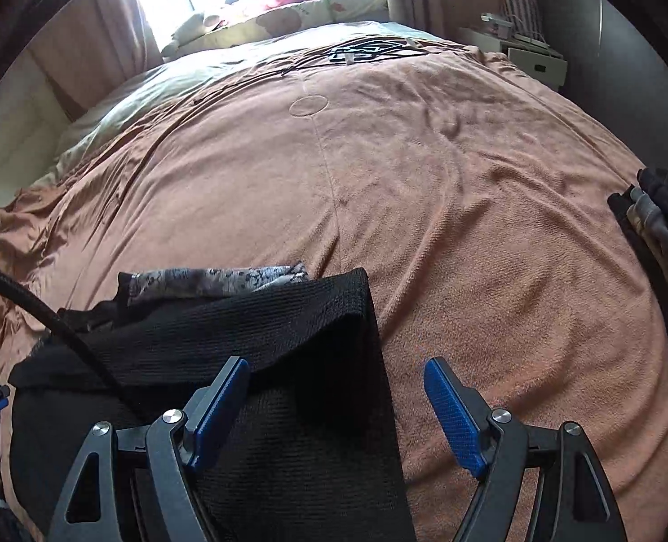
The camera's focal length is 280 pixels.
Query: Which has the larger depth value, point (212, 444) or point (567, 225)?
Result: point (567, 225)
Query: Compute the depth of point (385, 331) in camera coordinates. Report lengths in cm.
Result: 20.4 centimeters
Query: How much distance separates the camera from point (490, 309) in cm?
Result: 19.5 centimeters
Query: How far does the camera sit from point (493, 340) in cm?
Result: 18.6 centimeters
